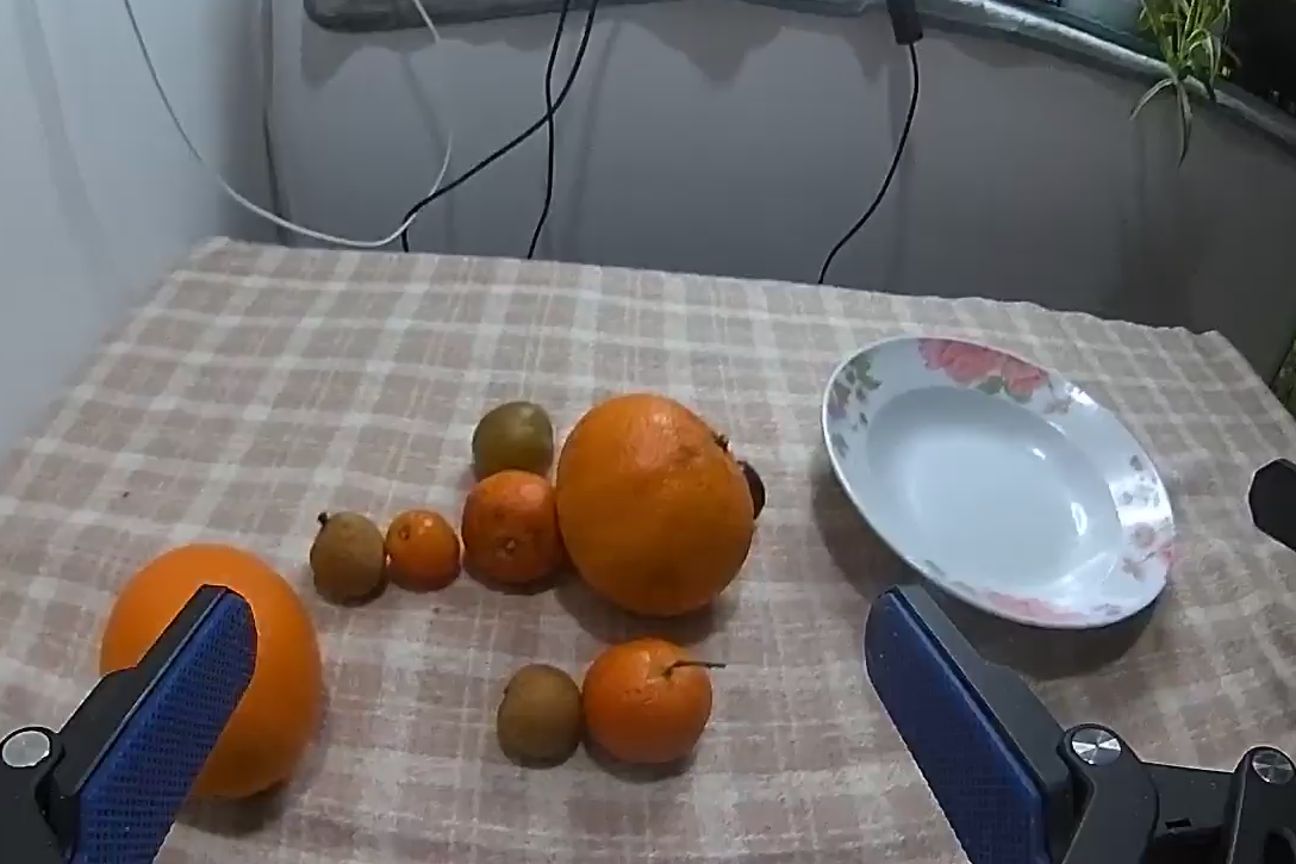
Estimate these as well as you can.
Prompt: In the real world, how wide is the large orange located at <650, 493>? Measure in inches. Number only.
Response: 2.8

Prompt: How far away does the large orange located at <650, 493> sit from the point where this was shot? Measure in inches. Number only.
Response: 8.3

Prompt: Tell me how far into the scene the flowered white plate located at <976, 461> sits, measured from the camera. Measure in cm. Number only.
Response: 30.4

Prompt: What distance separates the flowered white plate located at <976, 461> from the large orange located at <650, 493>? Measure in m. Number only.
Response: 0.193

